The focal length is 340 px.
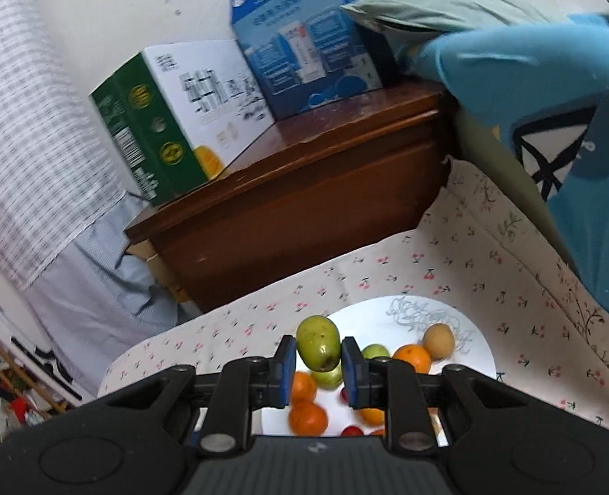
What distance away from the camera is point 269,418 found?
10.70 inches

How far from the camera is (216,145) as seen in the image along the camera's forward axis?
44.2 centimetres

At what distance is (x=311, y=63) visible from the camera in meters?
0.54

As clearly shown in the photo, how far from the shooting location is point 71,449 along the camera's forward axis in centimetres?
4.4

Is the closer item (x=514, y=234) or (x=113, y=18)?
(x=514, y=234)

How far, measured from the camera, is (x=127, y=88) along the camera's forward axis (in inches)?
13.75

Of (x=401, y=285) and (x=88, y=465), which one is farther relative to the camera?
(x=401, y=285)

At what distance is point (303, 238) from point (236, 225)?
9.4cm

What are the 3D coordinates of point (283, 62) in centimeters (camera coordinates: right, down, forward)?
(-4.2, -34.4, 55.8)

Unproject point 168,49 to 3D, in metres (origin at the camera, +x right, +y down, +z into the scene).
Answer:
(-0.184, -0.266, 0.367)

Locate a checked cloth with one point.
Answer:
(28, 142)

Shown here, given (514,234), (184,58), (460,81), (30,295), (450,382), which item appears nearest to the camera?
(450,382)

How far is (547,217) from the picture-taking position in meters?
0.20

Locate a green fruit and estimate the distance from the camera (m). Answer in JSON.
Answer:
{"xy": [318, 343], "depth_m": 0.141}

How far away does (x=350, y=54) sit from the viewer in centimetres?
49.3

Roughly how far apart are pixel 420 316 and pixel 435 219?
0.15 meters

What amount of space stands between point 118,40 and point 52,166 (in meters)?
0.38

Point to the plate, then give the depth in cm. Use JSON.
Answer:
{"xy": [479, 345], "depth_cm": 24.2}

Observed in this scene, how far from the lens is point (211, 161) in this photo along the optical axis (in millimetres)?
421

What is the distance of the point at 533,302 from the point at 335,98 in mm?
472
